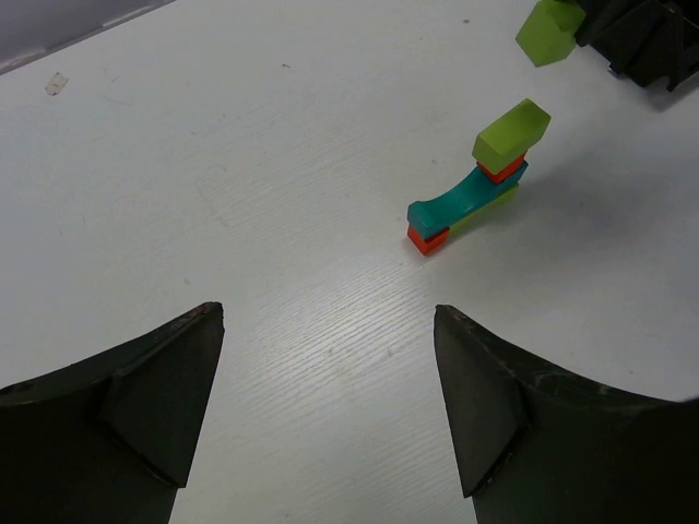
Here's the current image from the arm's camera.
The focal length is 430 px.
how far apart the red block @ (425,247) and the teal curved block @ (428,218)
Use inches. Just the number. 1.3
